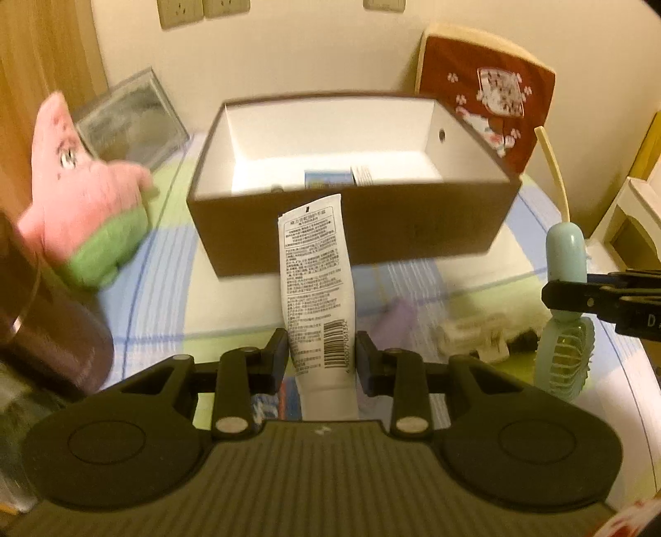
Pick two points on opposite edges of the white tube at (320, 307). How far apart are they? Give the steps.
Real span ~ 3.8 cm
Edge pixels: (282, 311), (355, 305)
Apparent span = sqrt((355 - 282)**2 + (311 - 305)**2) = 73 px
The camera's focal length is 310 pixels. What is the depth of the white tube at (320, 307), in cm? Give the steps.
Distance = focal length * real span / apparent span = 310 * 3.8 / 73 = 16.1 cm
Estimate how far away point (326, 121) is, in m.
0.451
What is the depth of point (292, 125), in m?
0.449
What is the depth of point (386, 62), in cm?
53.1
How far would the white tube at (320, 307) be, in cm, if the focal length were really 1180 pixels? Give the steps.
Distance = focal length * real span / apparent span = 1180 * 3.8 / 73 = 61.4 cm
